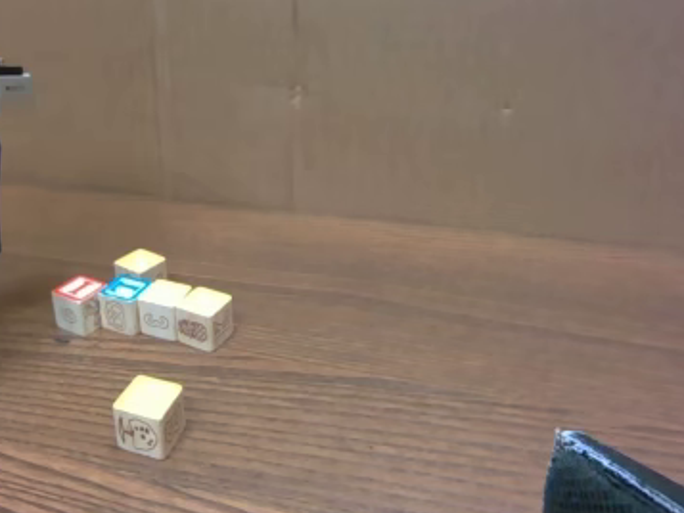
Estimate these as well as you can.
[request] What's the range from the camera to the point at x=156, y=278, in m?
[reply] about 0.464 meters
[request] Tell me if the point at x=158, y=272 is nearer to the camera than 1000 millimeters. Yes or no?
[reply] yes
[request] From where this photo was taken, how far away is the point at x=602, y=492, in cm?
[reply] about 8.7 centimeters
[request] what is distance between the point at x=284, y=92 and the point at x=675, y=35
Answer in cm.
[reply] about 32.1 centimeters
